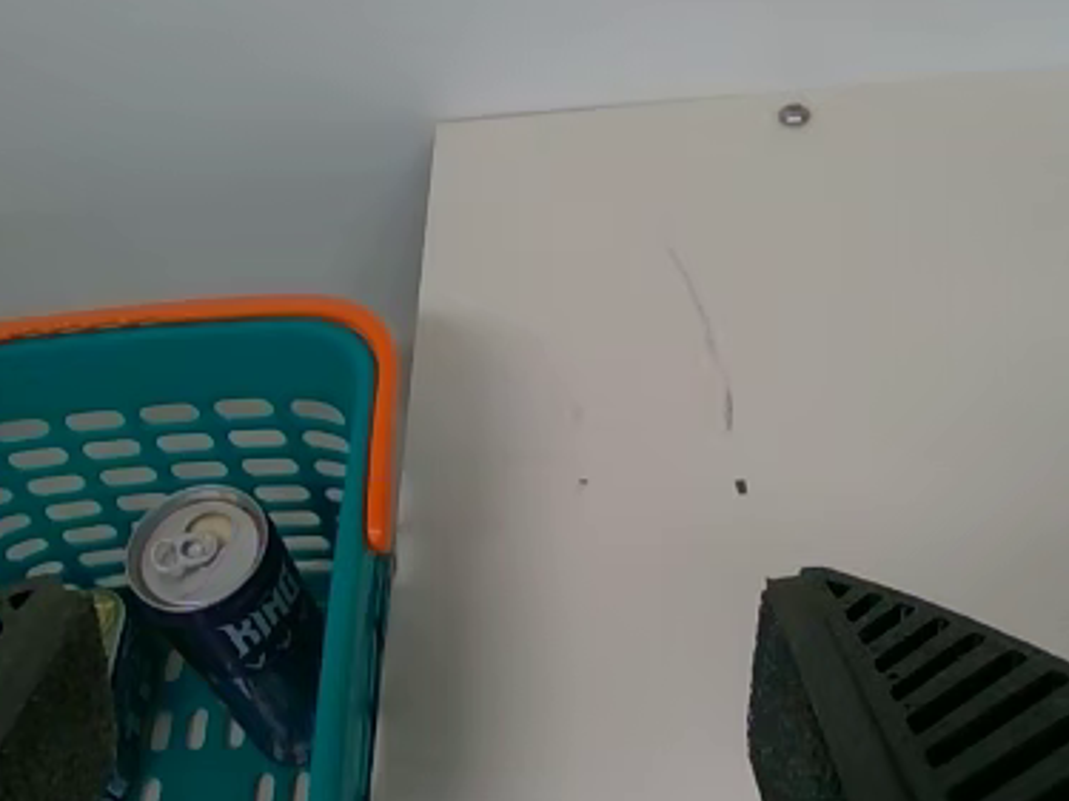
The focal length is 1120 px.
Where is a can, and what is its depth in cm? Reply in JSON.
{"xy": [215, 580], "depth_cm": 40.3}
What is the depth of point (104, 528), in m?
0.534
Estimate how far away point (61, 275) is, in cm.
63.9
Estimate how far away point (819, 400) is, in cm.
42.5
